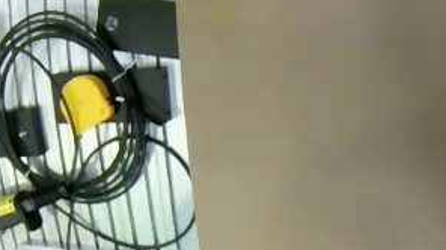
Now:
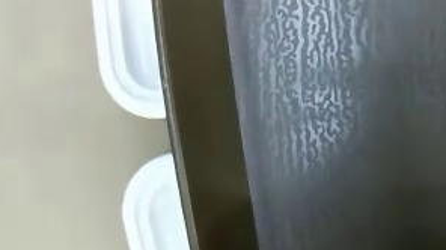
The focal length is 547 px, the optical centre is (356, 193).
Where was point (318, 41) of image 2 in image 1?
out of view
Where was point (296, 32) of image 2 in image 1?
out of view
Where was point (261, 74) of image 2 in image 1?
out of view
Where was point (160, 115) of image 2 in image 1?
out of view
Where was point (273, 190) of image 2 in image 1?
out of view
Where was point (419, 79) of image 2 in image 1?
out of view
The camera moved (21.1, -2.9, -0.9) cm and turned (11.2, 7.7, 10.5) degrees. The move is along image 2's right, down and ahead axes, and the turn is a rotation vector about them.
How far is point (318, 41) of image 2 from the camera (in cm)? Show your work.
In image 1: out of view, so can't triangulate
Depth ~ 18.2 cm
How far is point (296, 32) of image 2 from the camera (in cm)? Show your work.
In image 1: out of view, so can't triangulate
Depth ~ 18.1 cm
